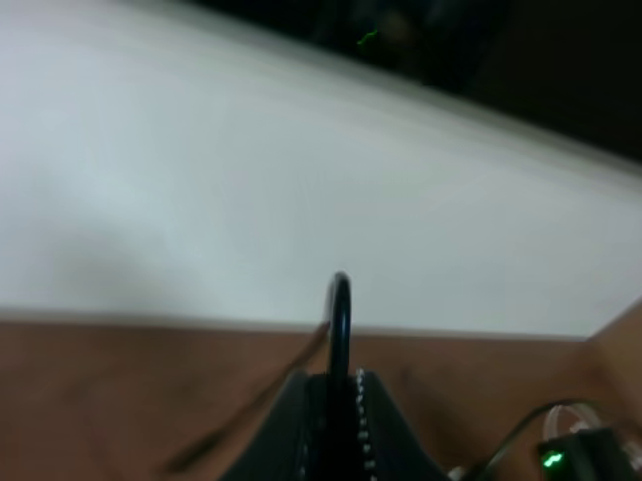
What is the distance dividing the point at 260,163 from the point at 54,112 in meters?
0.183

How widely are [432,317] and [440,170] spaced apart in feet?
1.055

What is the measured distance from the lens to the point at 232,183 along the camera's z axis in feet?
1.513

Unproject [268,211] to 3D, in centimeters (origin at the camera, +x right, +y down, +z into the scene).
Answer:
(-5.9, -3.3, 49.8)

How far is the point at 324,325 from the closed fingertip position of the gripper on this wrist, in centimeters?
60.0

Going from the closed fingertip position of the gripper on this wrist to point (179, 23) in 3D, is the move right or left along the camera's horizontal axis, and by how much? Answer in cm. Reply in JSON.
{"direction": "left", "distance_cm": 11.4}

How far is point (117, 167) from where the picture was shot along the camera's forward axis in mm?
419

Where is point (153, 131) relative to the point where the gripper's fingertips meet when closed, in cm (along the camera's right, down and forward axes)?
(-15.6, -13.3, 30.7)

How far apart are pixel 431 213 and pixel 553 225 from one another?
0.716 ft

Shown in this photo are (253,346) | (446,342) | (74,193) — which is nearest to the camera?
(74,193)

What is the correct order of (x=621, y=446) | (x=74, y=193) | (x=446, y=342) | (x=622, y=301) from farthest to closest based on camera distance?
1. (x=622, y=301)
2. (x=446, y=342)
3. (x=74, y=193)
4. (x=621, y=446)

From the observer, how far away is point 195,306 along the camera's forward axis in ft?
1.917

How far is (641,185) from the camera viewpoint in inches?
24.63

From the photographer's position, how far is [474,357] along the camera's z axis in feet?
2.540

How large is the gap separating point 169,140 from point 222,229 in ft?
0.406

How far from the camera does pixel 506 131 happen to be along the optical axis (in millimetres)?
506

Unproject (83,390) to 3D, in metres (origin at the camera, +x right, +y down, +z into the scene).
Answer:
(-0.262, 0.166, 0.487)

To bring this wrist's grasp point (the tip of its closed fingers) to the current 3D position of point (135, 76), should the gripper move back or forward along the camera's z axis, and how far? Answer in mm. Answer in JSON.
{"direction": "forward", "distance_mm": 270}

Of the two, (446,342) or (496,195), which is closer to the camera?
(496,195)

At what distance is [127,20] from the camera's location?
335 millimetres

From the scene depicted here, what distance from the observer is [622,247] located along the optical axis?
72.6 centimetres

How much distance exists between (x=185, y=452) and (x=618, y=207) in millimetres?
688

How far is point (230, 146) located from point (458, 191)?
0.287 metres

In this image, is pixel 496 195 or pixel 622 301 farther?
pixel 622 301

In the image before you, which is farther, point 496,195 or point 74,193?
point 496,195

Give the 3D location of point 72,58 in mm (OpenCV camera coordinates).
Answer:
(-194, -143, 345)

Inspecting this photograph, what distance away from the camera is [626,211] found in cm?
65.3
